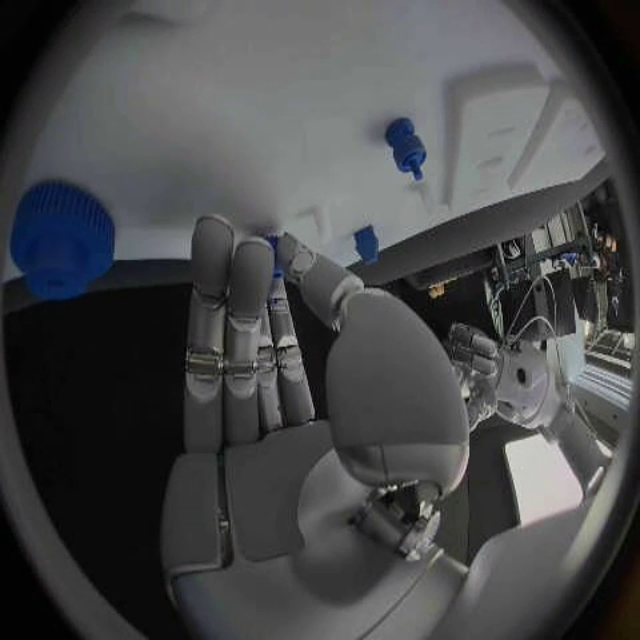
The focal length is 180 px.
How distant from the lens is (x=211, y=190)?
0.067 meters

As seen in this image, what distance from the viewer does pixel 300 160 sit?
6.9 centimetres

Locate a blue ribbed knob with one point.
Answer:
[63,236]

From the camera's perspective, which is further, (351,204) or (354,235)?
(354,235)

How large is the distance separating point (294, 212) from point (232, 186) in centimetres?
4.3

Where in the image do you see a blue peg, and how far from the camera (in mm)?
(404, 146), 54 mm

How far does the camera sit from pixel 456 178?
8.0cm

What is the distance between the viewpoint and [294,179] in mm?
78

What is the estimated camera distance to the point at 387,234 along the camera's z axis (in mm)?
174

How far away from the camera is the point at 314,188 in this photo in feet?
0.291

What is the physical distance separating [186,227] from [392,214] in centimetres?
15.0

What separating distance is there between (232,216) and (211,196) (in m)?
0.020

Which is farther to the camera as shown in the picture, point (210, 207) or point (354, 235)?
point (354, 235)

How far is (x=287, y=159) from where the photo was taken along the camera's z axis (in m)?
0.066

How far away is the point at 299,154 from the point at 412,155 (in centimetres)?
4.7

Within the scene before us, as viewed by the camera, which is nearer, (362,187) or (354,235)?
(362,187)

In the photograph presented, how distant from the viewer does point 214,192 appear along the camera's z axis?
69mm

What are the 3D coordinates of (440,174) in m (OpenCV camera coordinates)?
(0.083, -0.076, 0.086)

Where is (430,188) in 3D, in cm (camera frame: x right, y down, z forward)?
(8.2, -7.4, 10.0)
